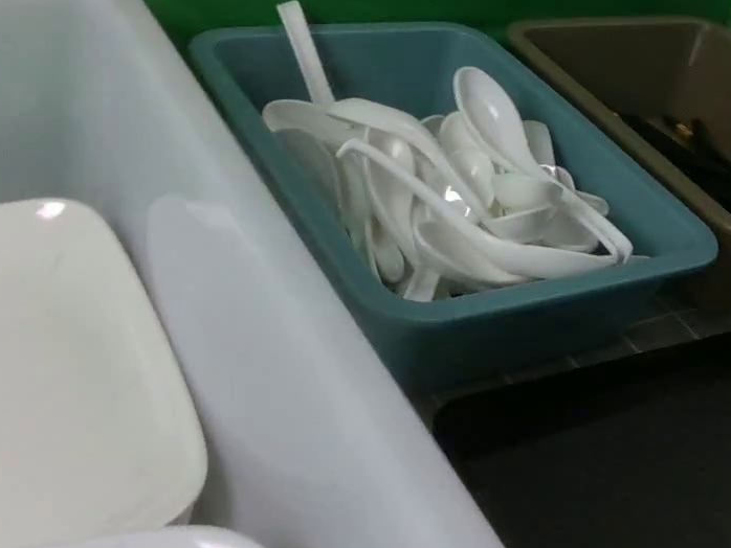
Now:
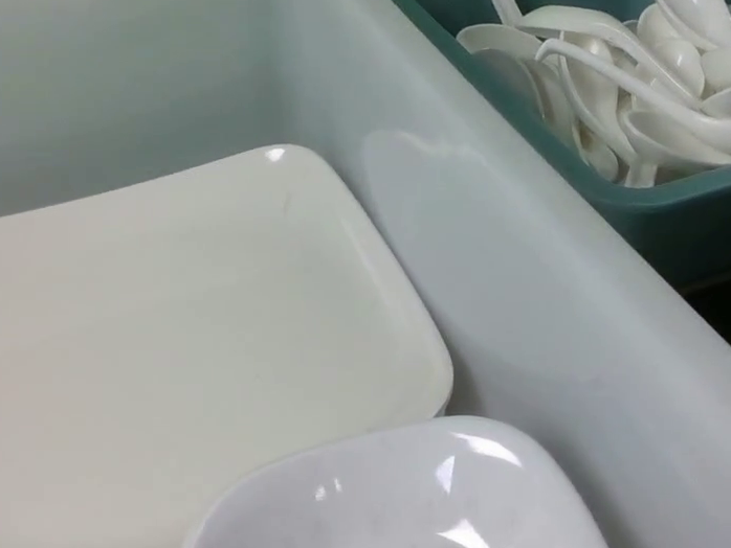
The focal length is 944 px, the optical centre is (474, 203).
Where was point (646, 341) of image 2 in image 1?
[393, 489]
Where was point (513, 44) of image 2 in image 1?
[319, 126]
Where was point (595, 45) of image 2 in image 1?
[397, 145]
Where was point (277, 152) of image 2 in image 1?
[54, 207]
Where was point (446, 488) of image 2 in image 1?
out of view
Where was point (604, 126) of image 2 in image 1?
[396, 226]
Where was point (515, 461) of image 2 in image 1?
out of view
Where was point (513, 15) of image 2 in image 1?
[324, 94]
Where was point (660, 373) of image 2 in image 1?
[401, 523]
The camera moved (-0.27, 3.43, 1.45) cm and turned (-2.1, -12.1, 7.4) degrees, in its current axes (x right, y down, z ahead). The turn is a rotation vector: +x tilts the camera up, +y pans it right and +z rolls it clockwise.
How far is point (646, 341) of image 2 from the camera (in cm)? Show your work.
In image 1: (393, 489)
Lens distortion: small
With the camera's turn undone = (393, 489) rotated by (2.1, 12.1, -7.4) degrees = (628, 449)
Disparity in y = 449 - 341 = 108 px
Pixels from centre = 449 - 203 = 246 px
Depth = (focal length * move down - pixels from centre * move ahead) / disparity = (944 * 3.43 - 246 * 1.45) / 108 = (3237.92 - 356.7) / 108 = 2881.22 / 108 = 26.7 cm
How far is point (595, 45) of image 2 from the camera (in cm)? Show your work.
In image 1: (397, 145)
Lens distortion: small
With the camera's turn undone = (397, 145) rotated by (2.1, 12.1, -7.4) degrees = (588, 107)
Disparity in y = 107 - 45 = 62 px
Pixels from centre = 107 - 203 = -96 px
Depth = (focal length * move down - pixels from centre * move ahead) / disparity = (944 * 3.43 - (-96) * 1.45) / 62 = (3237.92 - (-139.2)) / 62 = 3377.12 / 62 = 54.5 cm
